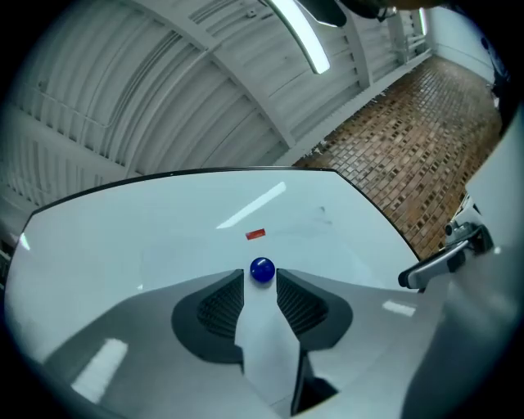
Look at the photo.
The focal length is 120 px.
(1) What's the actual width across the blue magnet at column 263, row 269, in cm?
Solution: 2.8 cm
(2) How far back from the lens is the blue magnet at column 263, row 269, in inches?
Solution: Estimated at 5.0 in.
